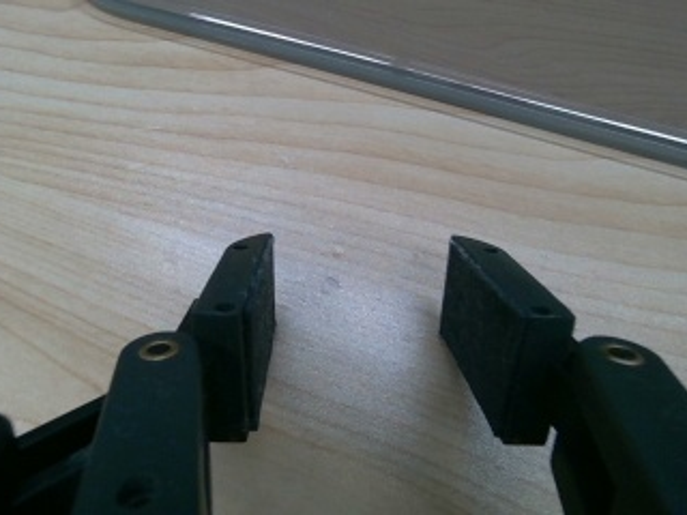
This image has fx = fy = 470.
The camera's distance to the spot at pixel (430, 185) comes out to 132 millimetres.
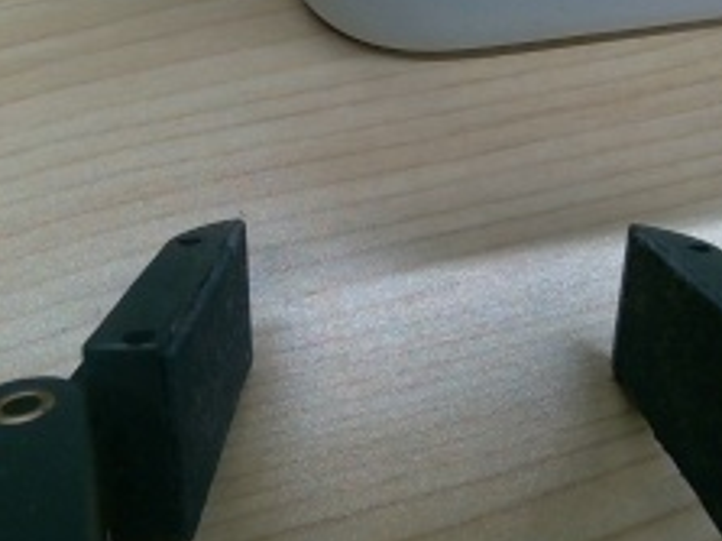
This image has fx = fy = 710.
The camera's distance to the spot at pixel (671, 494) comes out to 101 millimetres.
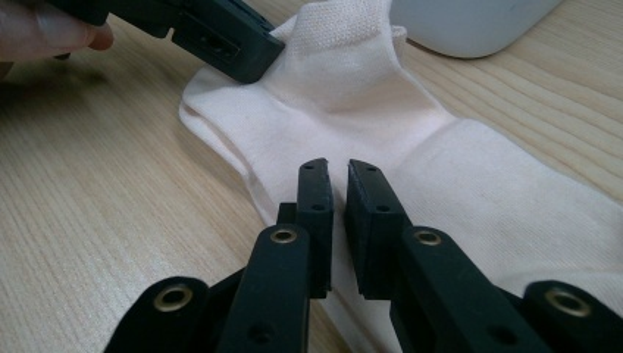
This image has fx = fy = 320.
The camera's distance to the spot at pixel (46, 250) comes out to 110 millimetres.
